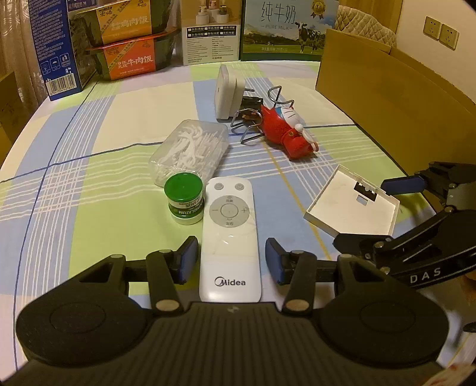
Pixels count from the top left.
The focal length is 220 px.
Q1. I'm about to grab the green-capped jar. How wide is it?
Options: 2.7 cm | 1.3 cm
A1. 2.7 cm

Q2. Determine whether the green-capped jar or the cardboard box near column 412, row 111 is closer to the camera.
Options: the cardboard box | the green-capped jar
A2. the green-capped jar

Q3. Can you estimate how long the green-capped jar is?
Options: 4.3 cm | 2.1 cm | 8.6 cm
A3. 4.3 cm

